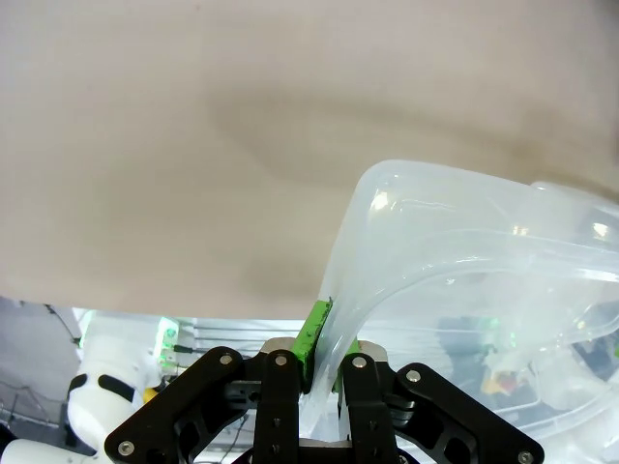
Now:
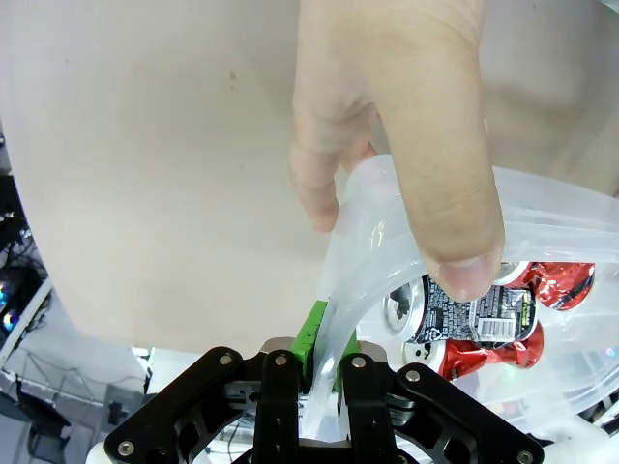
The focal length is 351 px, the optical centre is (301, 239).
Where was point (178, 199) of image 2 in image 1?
[118, 53]
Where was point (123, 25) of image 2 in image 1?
out of view
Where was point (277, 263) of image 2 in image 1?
[236, 143]
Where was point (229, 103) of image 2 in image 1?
out of view
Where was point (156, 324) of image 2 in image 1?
[79, 248]
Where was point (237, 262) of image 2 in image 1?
[185, 141]
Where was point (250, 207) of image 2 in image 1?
[206, 61]
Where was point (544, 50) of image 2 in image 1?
out of view
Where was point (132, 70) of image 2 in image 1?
out of view
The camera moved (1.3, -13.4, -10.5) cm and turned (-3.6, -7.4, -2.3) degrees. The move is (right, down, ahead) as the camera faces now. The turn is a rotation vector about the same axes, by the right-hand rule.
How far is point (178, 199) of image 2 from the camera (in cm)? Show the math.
Same point in image 1: (118, 53)
Lens distortion: too large to triangulate
Depth ≈ 34.8 cm
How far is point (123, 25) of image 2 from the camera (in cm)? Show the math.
Same point in image 1: out of view, so can't triangulate
Depth ≈ 24.5 cm
